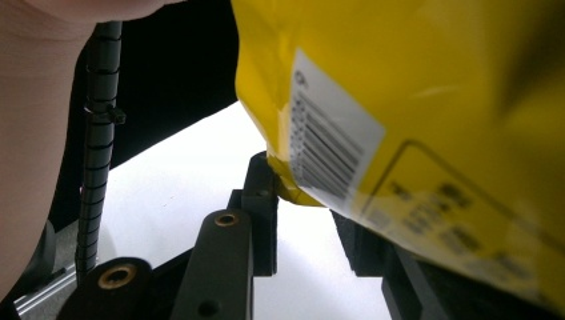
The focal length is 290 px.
For my depth test, please say which of the spot at pixel (199, 190) and the spot at pixel (59, 258) is the farther object.
The spot at pixel (59, 258)
Let me know the depth of the spot at pixel (163, 246). Answer in metres. Roughly is fine.
0.27 metres
whats closer to the camera the spot at pixel (328, 287) or the spot at pixel (329, 228)
The spot at pixel (328, 287)
Tell me how far into the scene the spot at pixel (343, 299) sits, measured from the camera. Answer in metres. Roughly is fine.
0.20 metres
